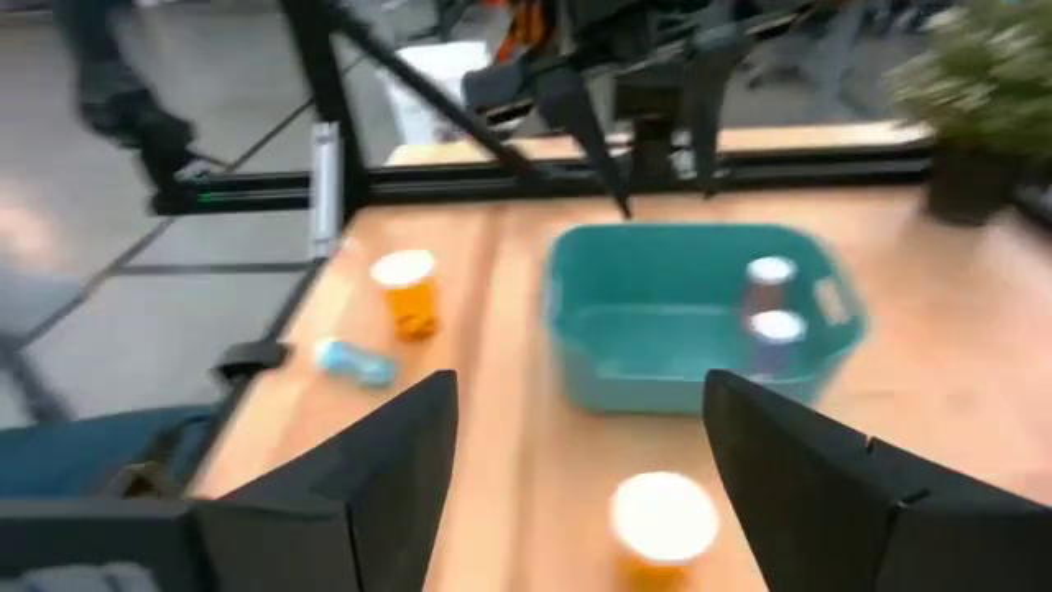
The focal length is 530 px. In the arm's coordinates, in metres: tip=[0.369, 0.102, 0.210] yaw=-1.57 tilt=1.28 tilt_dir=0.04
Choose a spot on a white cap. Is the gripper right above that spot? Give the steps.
White cap: at (663, 510)
Where the gripper would land: below the picture
Gap right in the picture ≈ 0.036 m
Gap up in the picture ≈ 0.064 m
Picture right, in the arm's axes = (cos(yaw), sin(yaw)) = (cos(-1.57), sin(-1.57)) = (0.001, -1.000)
Picture up, in the arm's axes = (-sin(yaw), cos(yaw)) = (1.000, 0.001)
Move = gap right × picture right + gap up × picture up = 0.036 × (0.001, -1.000) + 0.064 × (1.000, 0.001) = (0.064, -0.036) m
Goal = tip + move = (0.369, 0.102) + (0.064, -0.036) = (0.433, 0.066) m
Length of the move = √(0.064² + (-0.036)²) = 0.073 m
Lined up (within 0.02 m)? 0.073 ≥ 0.02, so no
